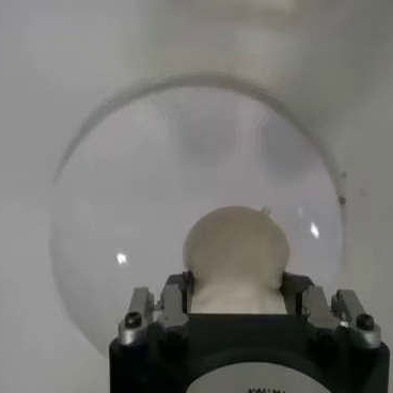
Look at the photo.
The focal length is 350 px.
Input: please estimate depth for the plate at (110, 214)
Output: Approximately 366 mm.
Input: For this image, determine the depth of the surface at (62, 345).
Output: Approximately 379 mm.
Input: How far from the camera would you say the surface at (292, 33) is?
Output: Approximately 363 mm.
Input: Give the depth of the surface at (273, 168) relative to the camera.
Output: Approximately 367 mm.
